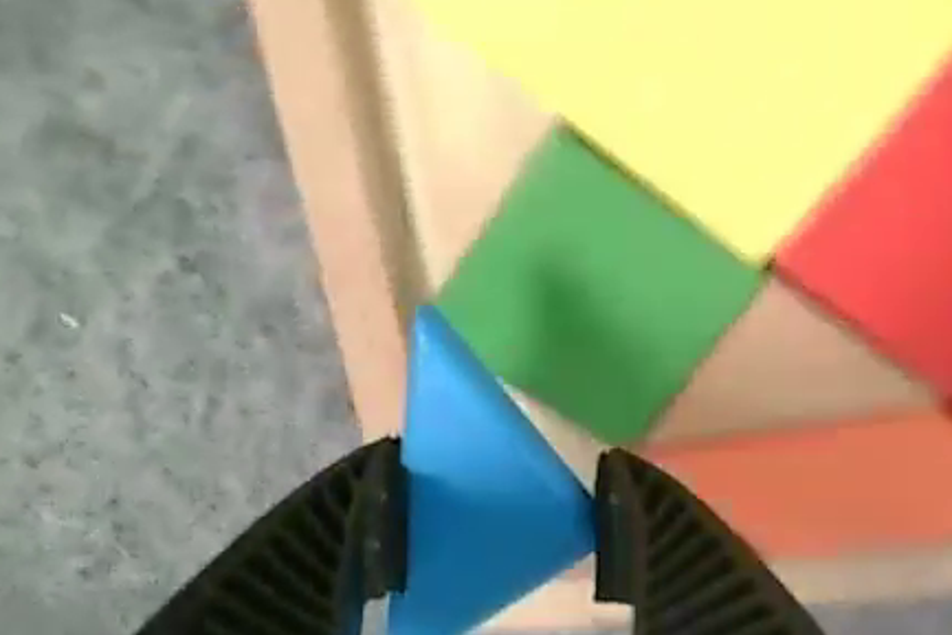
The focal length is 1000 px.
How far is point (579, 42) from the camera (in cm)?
13.1
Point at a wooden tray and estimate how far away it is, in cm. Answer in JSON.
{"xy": [302, 84], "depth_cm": 12.9}
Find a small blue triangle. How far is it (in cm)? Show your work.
Position in the image: (471, 539)
Opposite edges: (407, 491), (591, 508)
Apparent size = √((591 − 407)² + (508 − 491)²) = 185 px
Actual size ≈ 2.2 cm
Depth = focal length × actual size ÷ apparent size = 1000 × 2.2 ÷ 185 = 11.9 cm
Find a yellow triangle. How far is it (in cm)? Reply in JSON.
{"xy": [744, 18], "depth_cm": 12.8}
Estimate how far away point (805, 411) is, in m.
0.153
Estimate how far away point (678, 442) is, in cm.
15.7
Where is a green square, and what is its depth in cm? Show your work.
Position in the image: (588, 291)
Opposite edges: (488, 220), (696, 368)
Apparent size = √((696 − 488)² + (368 − 220)²) = 255 px
Actual size ≈ 3.8 cm
Depth = focal length × actual size ÷ apparent size = 1000 × 3.8 ÷ 255 = 14.9 cm
